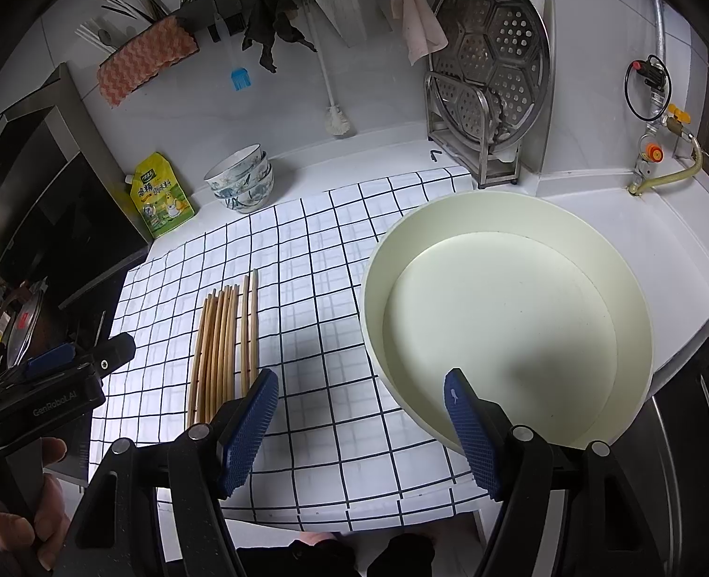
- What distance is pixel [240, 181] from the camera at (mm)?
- 430 mm
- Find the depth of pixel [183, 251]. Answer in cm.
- 46.3 cm
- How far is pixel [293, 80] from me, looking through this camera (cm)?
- 42.9 cm
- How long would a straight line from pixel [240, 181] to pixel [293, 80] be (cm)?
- 22.4 cm
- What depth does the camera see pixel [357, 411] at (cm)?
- 25.9 cm
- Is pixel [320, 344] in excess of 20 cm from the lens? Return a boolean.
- True
